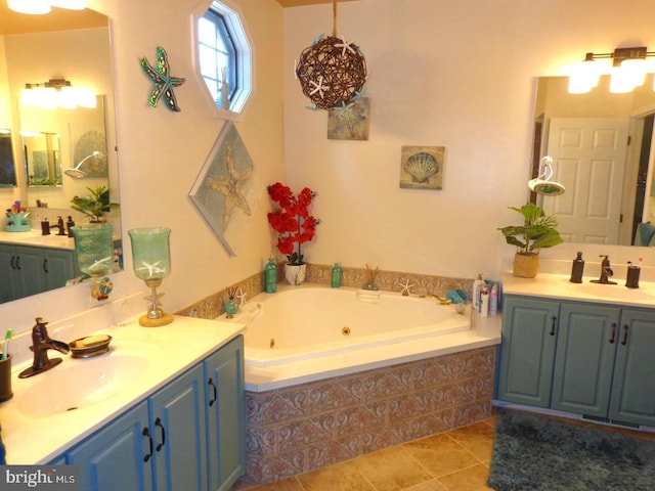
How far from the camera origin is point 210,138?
2799 mm

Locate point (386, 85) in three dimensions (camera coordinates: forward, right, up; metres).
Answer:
(3.53, 0.44, 1.20)

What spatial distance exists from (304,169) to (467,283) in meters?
1.56

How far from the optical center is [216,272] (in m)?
2.98

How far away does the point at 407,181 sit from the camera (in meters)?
3.59

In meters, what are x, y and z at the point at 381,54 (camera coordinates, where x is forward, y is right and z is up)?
(3.52, 0.40, 1.42)

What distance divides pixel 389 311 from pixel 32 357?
2.42 metres

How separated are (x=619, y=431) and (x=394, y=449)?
1423 millimetres

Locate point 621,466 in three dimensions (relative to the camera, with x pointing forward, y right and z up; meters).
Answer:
(2.56, 1.59, -1.20)

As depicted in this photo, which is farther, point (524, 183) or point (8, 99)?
point (524, 183)

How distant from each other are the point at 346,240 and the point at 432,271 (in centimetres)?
72

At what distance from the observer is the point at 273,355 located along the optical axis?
2.53 metres

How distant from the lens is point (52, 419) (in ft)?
4.42

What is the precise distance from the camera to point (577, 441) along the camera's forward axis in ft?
9.12

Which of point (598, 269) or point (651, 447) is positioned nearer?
point (651, 447)

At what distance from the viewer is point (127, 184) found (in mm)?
2205

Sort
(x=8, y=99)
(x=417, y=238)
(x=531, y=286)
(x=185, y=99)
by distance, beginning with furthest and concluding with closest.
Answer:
(x=417, y=238), (x=531, y=286), (x=185, y=99), (x=8, y=99)

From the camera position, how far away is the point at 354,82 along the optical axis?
8.25ft

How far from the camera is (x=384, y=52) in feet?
11.5

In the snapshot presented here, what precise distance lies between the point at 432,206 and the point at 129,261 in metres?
2.22

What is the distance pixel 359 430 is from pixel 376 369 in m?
0.35

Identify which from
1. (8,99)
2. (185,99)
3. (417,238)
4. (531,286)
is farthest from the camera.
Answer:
(417,238)
